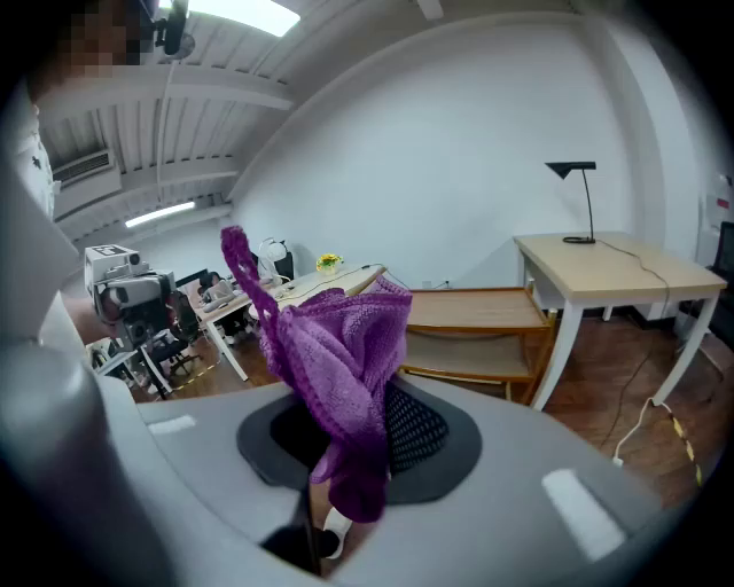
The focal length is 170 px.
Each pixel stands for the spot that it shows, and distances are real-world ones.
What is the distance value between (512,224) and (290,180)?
234.5 cm

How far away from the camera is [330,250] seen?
2002mm

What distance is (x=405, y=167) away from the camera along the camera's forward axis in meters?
1.195

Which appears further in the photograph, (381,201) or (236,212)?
(236,212)

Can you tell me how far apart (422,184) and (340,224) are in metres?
0.931

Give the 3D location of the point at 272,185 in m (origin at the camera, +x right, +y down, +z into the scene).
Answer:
(-1.337, -1.481, 2.042)

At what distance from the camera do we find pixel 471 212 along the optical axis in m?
1.099

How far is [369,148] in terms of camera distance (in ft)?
4.087

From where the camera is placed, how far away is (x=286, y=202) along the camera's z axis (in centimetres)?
205.0

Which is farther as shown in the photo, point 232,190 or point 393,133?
point 232,190

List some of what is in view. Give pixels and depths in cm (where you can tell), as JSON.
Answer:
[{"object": "shelf", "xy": [482, 310], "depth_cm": 51.1}, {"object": "cloth", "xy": [337, 367]}]

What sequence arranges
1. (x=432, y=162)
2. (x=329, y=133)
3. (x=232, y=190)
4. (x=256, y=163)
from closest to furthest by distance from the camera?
1. (x=432, y=162)
2. (x=329, y=133)
3. (x=256, y=163)
4. (x=232, y=190)

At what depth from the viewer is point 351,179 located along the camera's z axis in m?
1.467

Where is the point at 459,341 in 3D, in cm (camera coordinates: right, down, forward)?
(41.8, 23.2, 71.4)

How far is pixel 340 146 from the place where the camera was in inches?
53.38

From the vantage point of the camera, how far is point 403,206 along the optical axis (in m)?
1.354

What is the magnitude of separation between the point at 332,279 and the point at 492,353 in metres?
0.976

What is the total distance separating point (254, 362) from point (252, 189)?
2651 millimetres
